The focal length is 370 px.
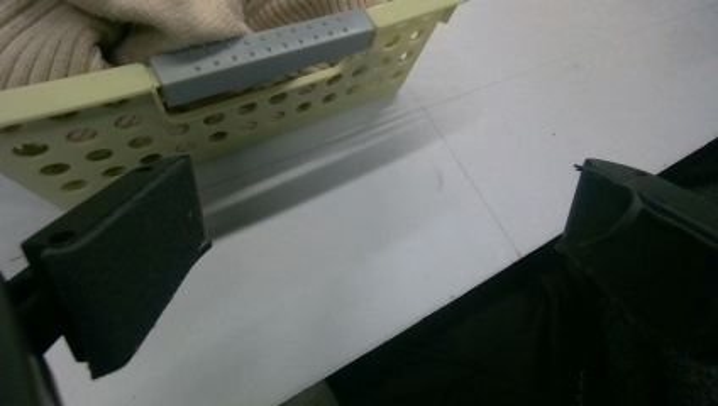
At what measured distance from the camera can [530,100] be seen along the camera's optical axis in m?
0.252

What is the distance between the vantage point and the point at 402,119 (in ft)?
0.723

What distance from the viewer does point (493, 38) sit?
0.269 metres

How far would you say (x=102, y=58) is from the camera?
0.110 metres

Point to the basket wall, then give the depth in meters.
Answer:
[104, 142], 0.131 meters

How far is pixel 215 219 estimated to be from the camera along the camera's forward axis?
17.3 cm

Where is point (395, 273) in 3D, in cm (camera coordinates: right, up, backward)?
(1.9, -3.5, -18.2)

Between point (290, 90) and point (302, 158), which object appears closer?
point (290, 90)

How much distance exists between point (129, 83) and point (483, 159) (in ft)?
0.606

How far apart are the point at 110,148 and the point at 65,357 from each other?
83 mm

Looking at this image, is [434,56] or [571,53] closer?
[434,56]

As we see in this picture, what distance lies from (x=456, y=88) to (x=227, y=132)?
15.0cm

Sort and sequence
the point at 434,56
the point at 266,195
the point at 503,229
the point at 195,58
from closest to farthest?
the point at 195,58, the point at 266,195, the point at 503,229, the point at 434,56

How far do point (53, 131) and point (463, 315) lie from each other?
0.187 metres

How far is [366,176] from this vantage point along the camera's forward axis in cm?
19.9

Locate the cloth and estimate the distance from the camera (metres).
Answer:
(53, 38), 0.102 metres

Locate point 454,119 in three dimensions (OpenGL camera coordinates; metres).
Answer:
(0.061, 0.052, -0.230)

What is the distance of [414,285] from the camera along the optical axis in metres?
0.181

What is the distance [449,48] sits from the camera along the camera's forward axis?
0.254 metres
